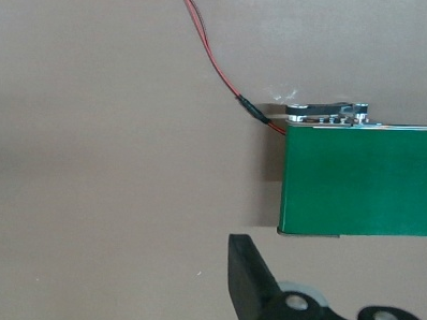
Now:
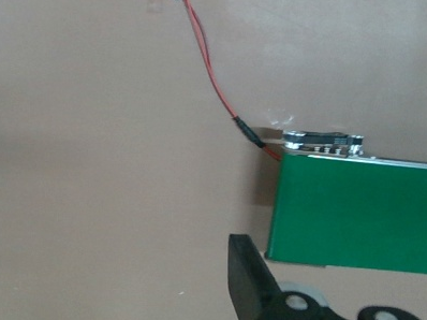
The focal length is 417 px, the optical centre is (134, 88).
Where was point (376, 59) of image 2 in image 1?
[375, 26]
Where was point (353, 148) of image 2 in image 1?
[359, 117]
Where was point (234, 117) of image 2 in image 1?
[237, 96]
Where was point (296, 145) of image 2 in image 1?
[300, 118]
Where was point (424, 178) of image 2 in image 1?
out of view
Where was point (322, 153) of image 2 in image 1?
[327, 123]
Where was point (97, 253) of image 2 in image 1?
[113, 240]
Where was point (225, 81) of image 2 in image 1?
[225, 60]
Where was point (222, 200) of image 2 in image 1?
[232, 178]
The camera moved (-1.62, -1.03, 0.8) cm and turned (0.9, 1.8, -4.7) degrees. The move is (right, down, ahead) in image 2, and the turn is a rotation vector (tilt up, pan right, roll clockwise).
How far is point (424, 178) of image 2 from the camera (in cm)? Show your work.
Same point in image 1: out of view, so can't triangulate
Depth ~ 54.8 cm
